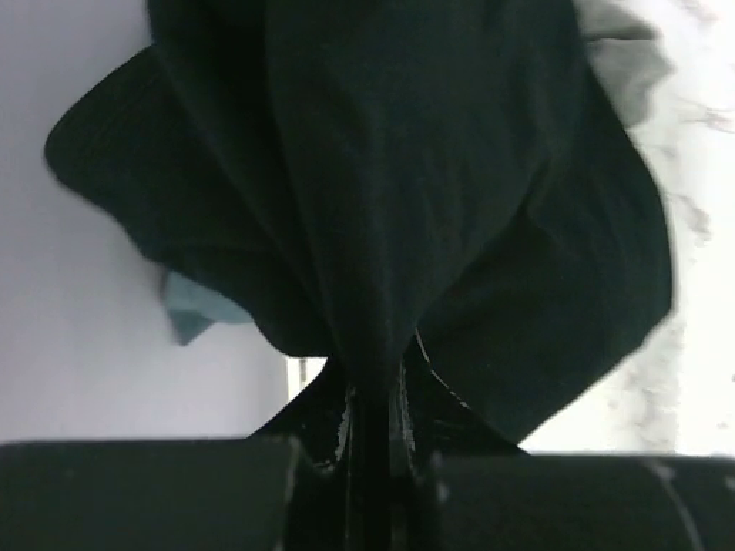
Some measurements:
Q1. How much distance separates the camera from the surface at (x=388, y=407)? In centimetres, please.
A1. Along the camera's viewing axis, the surface at (x=388, y=407) is 9.0 centimetres out.

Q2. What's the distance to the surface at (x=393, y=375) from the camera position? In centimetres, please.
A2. The z-distance from the camera to the surface at (x=393, y=375) is 10.4 centimetres.

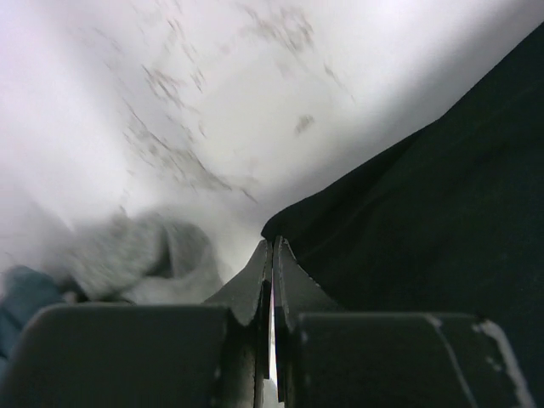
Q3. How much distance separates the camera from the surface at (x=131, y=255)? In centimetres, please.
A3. Along the camera's viewing axis, the surface at (x=131, y=255) is 16.9 centimetres out.

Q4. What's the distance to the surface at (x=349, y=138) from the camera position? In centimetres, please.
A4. The z-distance from the camera to the surface at (x=349, y=138) is 16.6 centimetres.

